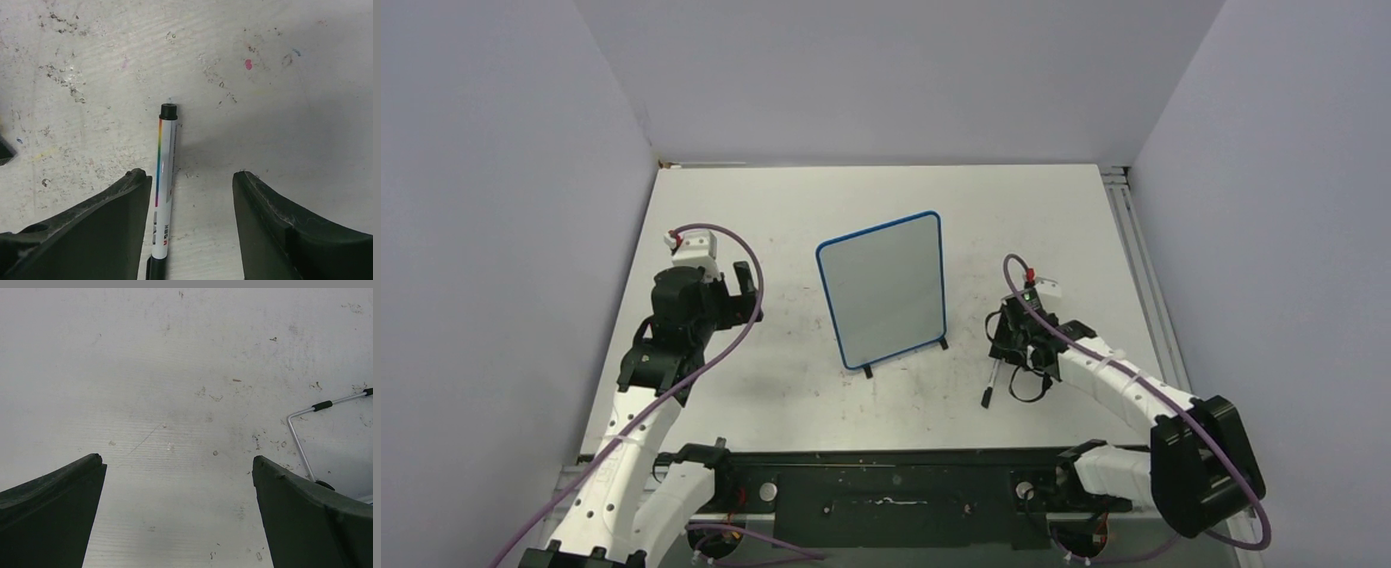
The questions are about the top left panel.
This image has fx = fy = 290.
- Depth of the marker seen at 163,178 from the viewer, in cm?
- 17.5 cm
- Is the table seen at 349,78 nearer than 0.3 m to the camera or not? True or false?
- true
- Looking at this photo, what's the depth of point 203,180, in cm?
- 17.9 cm
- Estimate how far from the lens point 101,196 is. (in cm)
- 10.0 cm
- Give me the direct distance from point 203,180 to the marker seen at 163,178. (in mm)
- 25 mm
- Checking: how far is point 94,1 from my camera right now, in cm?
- 15.7 cm
